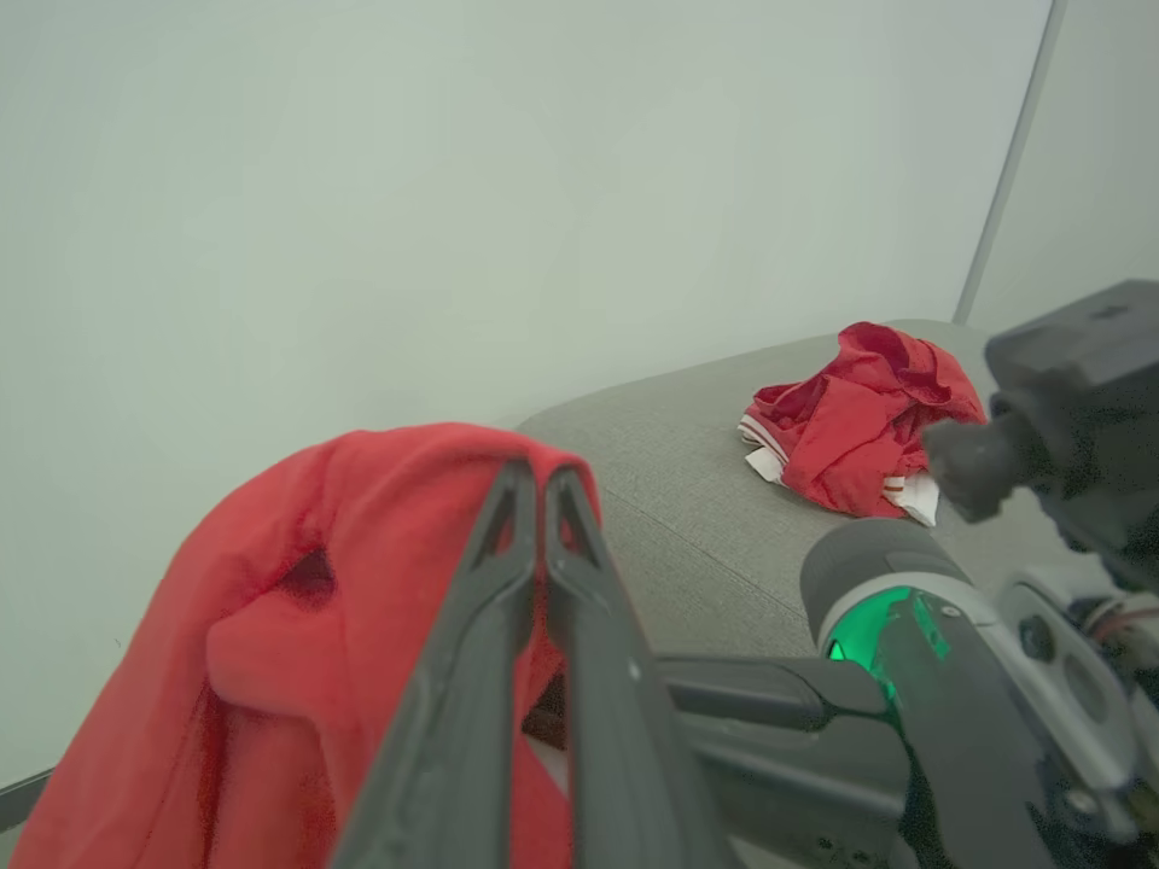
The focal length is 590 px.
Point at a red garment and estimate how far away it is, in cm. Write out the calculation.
Location: (843, 420)
Endpoints: (797, 492), (925, 342)
Size in pixels = sqrt((925 - 797)**2 + (492 - 342)**2) = 197 px
Actual size ~ 17.3 cm
Depth = focal length * actual size / size in pixels = 590 * 17.3 / 197 = 51.8 cm
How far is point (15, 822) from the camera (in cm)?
53.6
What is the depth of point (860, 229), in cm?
110.7
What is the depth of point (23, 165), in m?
0.391
